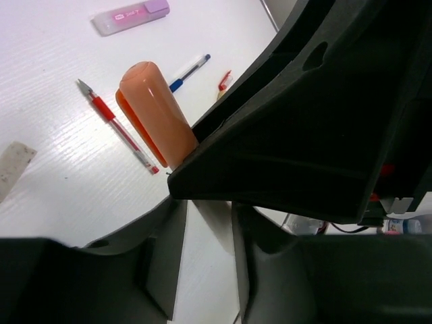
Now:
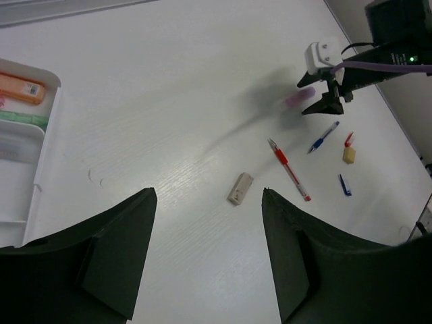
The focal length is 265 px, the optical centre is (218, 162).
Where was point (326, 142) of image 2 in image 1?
[188, 85]
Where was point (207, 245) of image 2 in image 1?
out of view
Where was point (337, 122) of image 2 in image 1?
[208, 55]
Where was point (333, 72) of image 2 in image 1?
out of view
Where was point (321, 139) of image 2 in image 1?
[180, 80]
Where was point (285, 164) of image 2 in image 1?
[111, 120]
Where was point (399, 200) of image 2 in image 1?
hidden
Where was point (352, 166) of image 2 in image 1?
hidden
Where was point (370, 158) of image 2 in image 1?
hidden
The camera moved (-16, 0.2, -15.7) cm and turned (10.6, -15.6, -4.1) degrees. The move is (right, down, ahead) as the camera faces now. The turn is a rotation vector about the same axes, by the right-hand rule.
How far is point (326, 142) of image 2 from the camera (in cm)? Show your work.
Match in image 1: (188, 85)
Lens distortion: small
Corrected for the turn = (188, 85) rotated by (-10.6, 15.6, 4.1) degrees = (264, 136)
Disparity in x = 264 − 326 = -62 px
Pixels from centre = 264 − 218 = 46 px
Depth = (focal length × move right − pixels from centre × move ahead) ÷ disparity = (265 × (-16) − 46 × (-15.7)) ÷ (-62) = (-4240 − (-722.2)) ÷ (-62) = -3517.8 ÷ (-62) = 56.7 cm
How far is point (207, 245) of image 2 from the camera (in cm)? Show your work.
Match in image 1: out of view, so can't triangulate
Depth ≈ 38.5 cm
